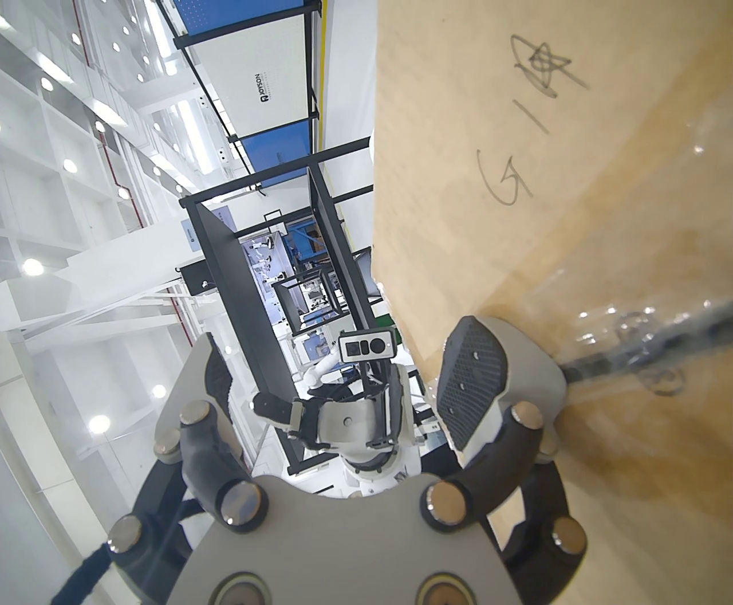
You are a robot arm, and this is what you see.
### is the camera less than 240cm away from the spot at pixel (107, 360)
no

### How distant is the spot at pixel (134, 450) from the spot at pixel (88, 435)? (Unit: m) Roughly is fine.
about 0.58m

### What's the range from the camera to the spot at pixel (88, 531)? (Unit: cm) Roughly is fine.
about 217cm

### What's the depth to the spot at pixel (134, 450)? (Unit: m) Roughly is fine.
about 3.05m

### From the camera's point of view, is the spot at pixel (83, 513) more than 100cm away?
yes

